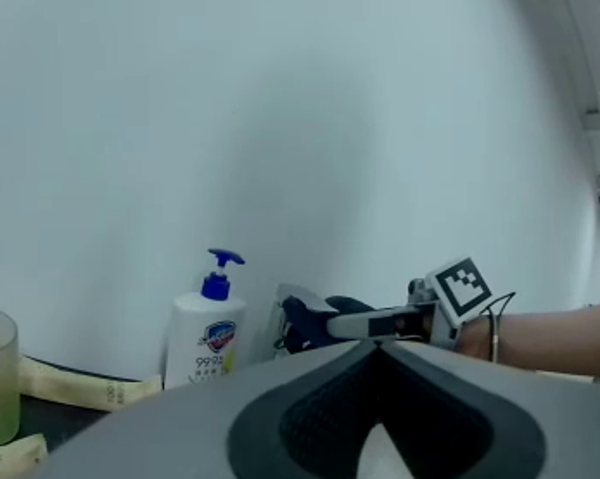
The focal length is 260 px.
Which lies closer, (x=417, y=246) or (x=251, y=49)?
(x=251, y=49)

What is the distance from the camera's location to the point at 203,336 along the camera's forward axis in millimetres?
290

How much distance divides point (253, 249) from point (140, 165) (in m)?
0.187

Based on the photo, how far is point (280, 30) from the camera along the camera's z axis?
0.347 meters

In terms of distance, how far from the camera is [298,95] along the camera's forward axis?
37.8 centimetres

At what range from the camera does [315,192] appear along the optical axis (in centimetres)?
41.4

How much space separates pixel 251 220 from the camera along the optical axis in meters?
0.385

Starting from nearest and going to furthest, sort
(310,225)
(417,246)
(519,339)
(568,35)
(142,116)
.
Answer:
1. (519,339)
2. (142,116)
3. (310,225)
4. (417,246)
5. (568,35)

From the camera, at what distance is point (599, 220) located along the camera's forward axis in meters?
2.095

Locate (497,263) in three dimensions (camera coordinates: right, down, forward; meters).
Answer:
(0.626, 0.095, 0.689)

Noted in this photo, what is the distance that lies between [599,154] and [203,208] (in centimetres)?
358.4

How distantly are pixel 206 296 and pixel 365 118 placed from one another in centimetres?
38.1

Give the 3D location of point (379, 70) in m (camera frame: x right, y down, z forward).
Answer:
(0.141, -0.330, 0.426)

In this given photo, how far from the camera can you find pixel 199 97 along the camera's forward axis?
32.7cm

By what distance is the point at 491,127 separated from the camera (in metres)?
0.607

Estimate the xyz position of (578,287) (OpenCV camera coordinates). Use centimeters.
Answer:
(238.2, 52.6, 147.9)

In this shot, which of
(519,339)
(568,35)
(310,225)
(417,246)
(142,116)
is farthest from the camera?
(568,35)

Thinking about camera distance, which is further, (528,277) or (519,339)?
(528,277)

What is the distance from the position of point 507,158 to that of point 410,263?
572 millimetres

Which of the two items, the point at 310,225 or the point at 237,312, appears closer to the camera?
the point at 237,312

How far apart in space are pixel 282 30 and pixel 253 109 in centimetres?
14.7

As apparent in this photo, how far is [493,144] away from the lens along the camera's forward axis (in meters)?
0.619

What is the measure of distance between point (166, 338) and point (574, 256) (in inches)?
93.93
